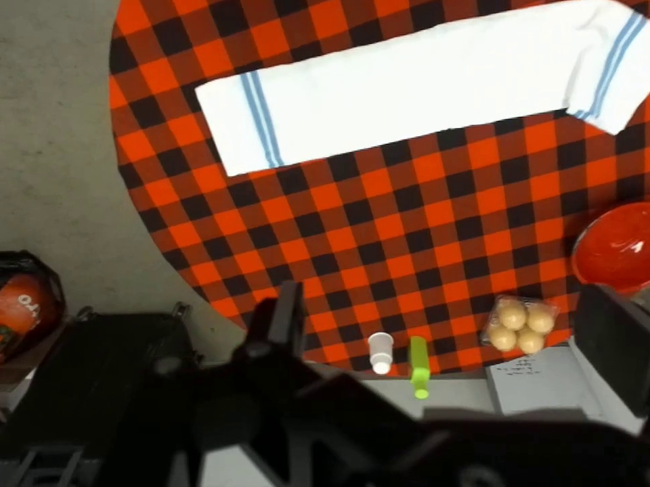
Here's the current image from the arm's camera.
Which is farther out, the spot at pixel (353, 99) or the spot at pixel (595, 468)? -> The spot at pixel (353, 99).
Camera distance of the spot at pixel (311, 134) in inches? -> 27.9 in.
Guess how far the spot at pixel (74, 138) is from the lens. [inches] -> 59.6 in.
So is the spot at pixel (393, 241) further from the camera than 70 in, would you say? Return a boolean. -> False
Say the depth of the spot at pixel (621, 276). [inches] -> 30.7 in.
How far is the spot at pixel (22, 375) from me, looking through this camera in inches? -> 64.0 in.
What distance separates the spot at pixel (74, 138) from the spot at pixel (595, 468) in inches? -> 65.8 in.
